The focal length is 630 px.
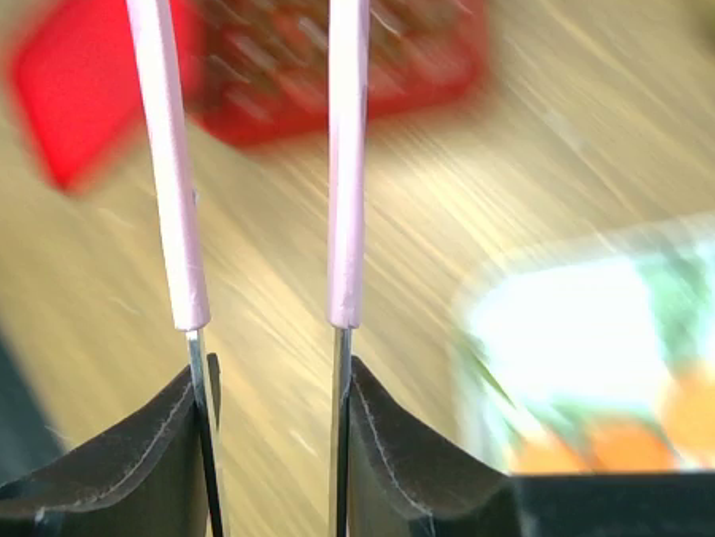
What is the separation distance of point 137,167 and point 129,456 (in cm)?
43.1

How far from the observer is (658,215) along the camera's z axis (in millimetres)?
342

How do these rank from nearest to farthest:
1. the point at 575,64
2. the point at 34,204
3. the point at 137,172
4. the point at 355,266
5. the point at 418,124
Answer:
the point at 355,266
the point at 575,64
the point at 418,124
the point at 137,172
the point at 34,204

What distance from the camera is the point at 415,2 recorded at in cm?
37.4

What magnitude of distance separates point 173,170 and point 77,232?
0.430 meters

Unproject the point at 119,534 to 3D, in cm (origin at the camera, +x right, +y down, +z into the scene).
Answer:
(-2.6, 3.0, 6.6)

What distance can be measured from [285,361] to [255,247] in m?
0.082

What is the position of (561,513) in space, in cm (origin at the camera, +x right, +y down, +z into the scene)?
(1.1, 1.3, 3.3)

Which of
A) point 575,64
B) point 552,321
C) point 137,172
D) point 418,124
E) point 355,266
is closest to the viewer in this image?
point 355,266

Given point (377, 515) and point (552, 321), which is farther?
point (552, 321)

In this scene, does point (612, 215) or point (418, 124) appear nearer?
point (612, 215)

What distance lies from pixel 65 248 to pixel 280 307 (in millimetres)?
207

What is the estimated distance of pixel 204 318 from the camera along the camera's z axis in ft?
0.362

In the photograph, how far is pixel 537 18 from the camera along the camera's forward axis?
38.4 centimetres

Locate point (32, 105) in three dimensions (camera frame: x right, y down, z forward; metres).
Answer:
(-0.289, -0.145, 0.533)

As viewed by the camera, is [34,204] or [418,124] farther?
[34,204]

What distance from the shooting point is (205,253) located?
17.36 inches

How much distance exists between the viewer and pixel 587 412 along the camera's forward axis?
33.2 centimetres

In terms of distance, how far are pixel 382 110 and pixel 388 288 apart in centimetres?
10.8

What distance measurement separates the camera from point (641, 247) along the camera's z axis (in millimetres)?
342

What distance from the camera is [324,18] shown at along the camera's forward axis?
410mm

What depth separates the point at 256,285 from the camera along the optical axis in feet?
1.386

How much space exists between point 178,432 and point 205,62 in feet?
1.209
